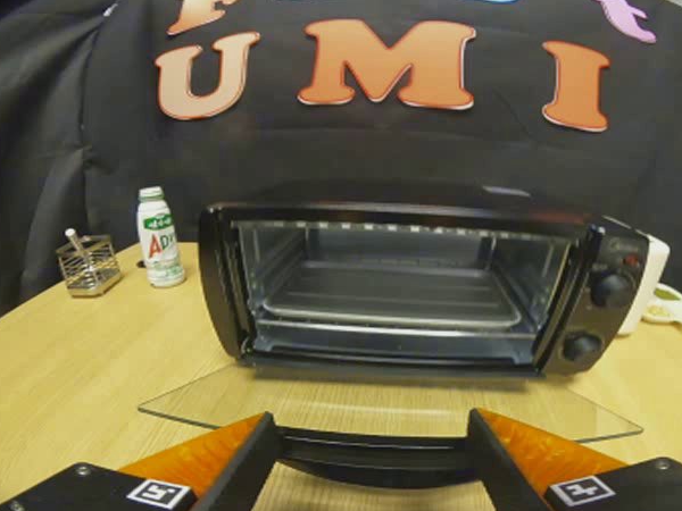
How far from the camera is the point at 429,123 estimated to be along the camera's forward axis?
80.7 cm

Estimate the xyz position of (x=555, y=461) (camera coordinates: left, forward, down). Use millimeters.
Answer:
(-65, 83, 71)

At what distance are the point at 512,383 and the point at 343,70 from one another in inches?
32.71

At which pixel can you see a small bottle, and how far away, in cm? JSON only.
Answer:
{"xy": [160, 237], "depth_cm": 54.6}

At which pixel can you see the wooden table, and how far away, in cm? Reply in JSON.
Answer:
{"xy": [68, 379], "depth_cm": 30.0}

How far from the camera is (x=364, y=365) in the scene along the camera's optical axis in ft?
1.020

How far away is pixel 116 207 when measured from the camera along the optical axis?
3.419 ft

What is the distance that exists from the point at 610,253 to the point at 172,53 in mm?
1143

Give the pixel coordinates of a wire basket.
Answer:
(88,266)

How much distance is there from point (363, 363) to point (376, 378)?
0.032 m

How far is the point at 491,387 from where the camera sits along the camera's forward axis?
0.308 meters

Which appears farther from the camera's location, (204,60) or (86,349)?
(204,60)

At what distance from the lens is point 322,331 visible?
325mm

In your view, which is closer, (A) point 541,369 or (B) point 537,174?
(A) point 541,369

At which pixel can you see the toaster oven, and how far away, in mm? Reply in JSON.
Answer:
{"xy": [423, 282], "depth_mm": 413}

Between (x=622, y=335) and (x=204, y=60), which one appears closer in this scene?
(x=622, y=335)

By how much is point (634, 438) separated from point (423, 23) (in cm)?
96.9

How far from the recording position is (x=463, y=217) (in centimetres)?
25.6

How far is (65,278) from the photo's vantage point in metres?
0.516

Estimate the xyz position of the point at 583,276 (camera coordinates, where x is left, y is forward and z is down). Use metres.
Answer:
(-0.186, 0.243, 0.014)

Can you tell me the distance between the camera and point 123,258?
75.1 cm
